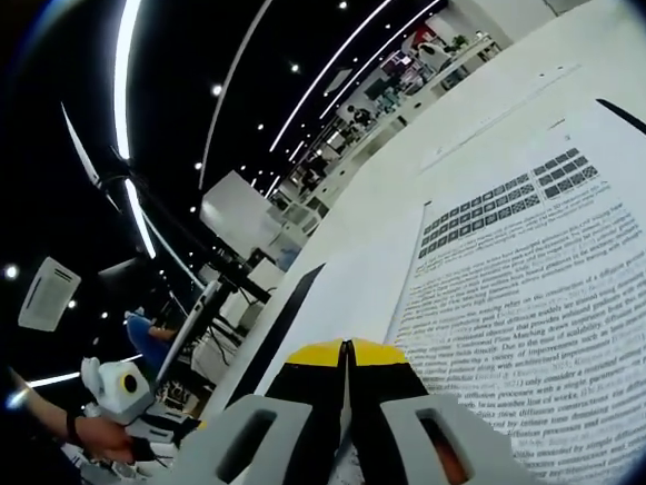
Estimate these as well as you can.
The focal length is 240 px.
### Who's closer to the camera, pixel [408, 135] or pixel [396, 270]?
pixel [396, 270]

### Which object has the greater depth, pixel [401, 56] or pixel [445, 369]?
pixel [401, 56]

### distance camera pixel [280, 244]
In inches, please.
170.6

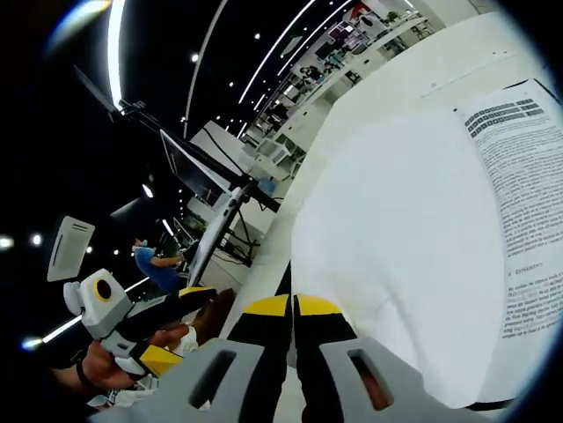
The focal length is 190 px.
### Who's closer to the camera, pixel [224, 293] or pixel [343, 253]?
pixel [343, 253]

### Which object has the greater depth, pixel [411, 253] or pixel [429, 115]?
pixel [429, 115]

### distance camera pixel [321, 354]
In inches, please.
2.2

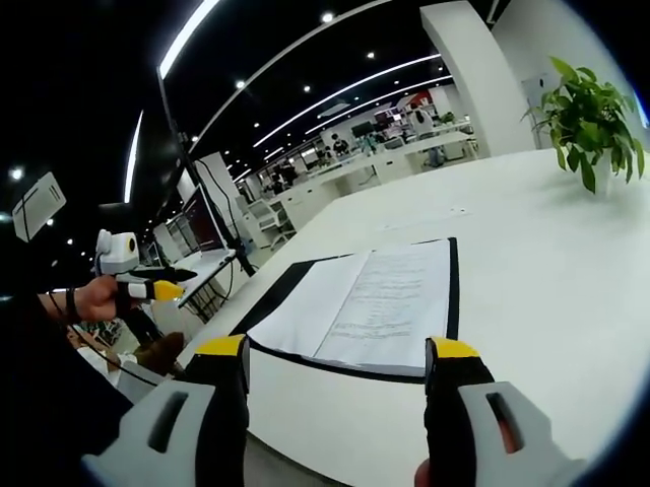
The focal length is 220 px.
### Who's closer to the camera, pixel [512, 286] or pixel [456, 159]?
pixel [512, 286]

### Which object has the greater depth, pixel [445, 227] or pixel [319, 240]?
pixel [319, 240]

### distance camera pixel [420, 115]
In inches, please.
140.4

